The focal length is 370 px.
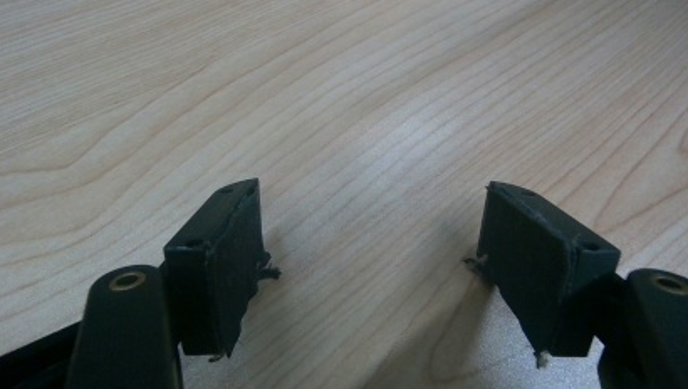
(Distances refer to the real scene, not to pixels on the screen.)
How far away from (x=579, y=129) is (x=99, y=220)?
0.538 ft

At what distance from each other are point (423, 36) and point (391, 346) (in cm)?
12.3

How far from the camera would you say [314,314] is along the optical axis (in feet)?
0.323

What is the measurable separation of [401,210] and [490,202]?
3.1cm

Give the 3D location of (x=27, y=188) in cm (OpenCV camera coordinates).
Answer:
(-10.2, -0.2, 11.5)

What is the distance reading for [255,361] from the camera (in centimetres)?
9.3

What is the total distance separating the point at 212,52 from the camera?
0.480ft

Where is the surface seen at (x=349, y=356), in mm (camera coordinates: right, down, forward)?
(1, 42, 94)

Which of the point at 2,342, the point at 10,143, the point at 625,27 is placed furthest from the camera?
the point at 625,27

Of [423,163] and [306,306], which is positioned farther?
[423,163]

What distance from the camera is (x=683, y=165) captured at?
0.124 metres

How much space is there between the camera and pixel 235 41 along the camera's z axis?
0.492 ft

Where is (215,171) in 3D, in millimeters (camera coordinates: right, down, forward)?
(-42, -7, 120)

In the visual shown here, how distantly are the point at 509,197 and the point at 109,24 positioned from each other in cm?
17.2

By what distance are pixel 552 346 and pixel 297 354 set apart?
5.8cm

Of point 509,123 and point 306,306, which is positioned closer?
point 306,306

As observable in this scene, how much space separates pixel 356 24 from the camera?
0.156m

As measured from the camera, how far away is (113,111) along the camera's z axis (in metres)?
0.131

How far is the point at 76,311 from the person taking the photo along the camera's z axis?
0.321 feet

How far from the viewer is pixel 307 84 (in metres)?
0.139

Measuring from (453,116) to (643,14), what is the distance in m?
0.110

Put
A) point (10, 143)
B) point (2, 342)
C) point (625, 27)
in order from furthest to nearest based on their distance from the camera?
point (625, 27)
point (10, 143)
point (2, 342)
